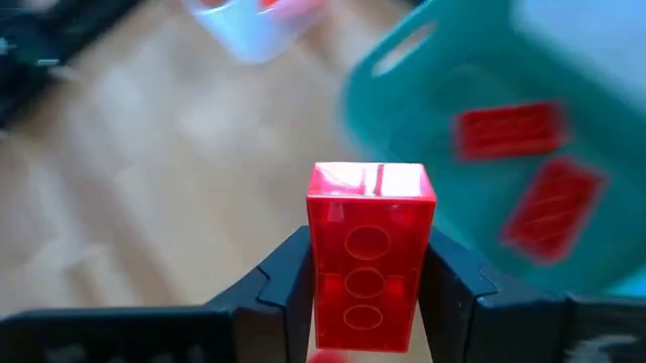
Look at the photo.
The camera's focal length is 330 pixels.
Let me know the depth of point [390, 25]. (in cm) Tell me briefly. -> Seen from the camera, point [390, 25] lies at a depth of 31.4 centimeters.
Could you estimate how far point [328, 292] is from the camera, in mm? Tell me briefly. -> The distance from the camera to point [328, 292] is 91 millimeters.
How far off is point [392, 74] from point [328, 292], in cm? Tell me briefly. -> In the real scene, point [328, 292] and point [392, 74] are separated by 18.2 centimeters, point to point.
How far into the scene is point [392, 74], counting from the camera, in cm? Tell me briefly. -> Along the camera's viewing axis, point [392, 74] is 23.1 centimeters out.
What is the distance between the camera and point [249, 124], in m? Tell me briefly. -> The camera is separated from point [249, 124] by 0.316 meters.
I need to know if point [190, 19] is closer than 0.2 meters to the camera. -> no
